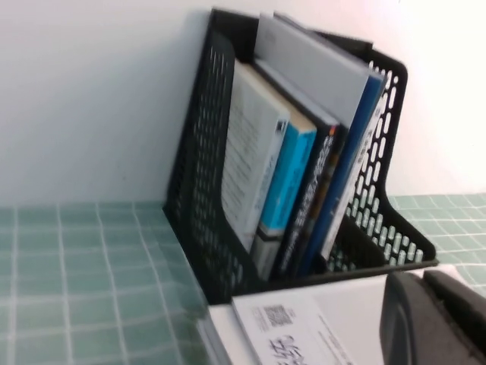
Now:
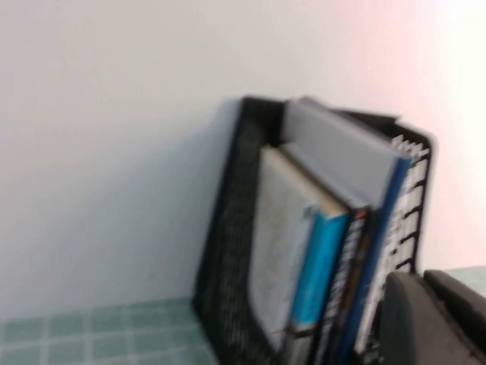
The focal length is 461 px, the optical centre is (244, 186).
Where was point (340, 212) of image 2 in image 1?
[311, 129]
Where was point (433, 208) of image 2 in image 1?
[400, 136]
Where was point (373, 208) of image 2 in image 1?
[345, 127]
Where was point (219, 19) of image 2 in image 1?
out of view
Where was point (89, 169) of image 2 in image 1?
[48, 60]
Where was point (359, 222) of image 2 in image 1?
[330, 139]
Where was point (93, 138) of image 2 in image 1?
[52, 25]
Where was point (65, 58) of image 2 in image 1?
out of view
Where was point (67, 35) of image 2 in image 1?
out of view
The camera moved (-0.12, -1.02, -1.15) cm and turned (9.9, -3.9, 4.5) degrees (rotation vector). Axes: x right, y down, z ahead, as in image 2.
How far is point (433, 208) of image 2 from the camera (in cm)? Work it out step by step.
In image 1: (400, 136)
Lens distortion: small
Corrected for the turn = (400, 136) rotated by (-9.9, 3.9, -4.5) degrees = (433, 202)
Disparity in y = 202 - 208 = -6 px, too small to triangulate
Depth ≈ 77.0 cm
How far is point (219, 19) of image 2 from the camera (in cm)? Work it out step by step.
In image 1: out of view, so can't triangulate
Depth ≈ 52.1 cm
